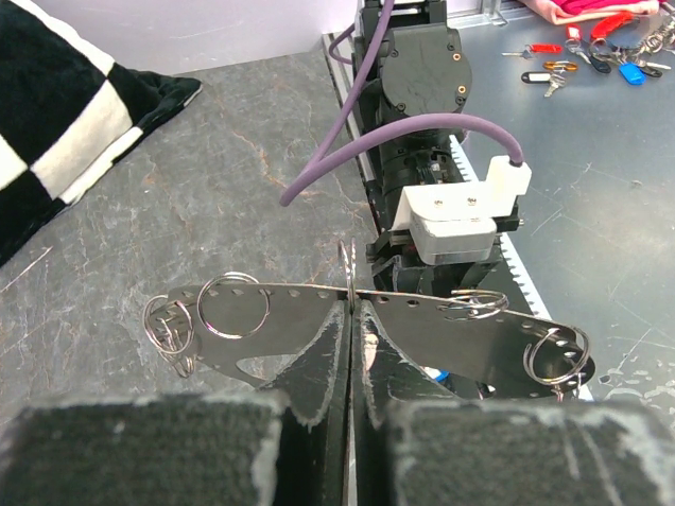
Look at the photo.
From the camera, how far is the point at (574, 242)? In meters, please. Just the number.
0.464
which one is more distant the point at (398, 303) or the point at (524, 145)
point at (524, 145)
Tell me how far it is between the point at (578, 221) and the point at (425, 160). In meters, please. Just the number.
0.246
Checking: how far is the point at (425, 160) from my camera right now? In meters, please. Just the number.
0.334
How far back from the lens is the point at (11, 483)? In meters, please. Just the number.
0.031
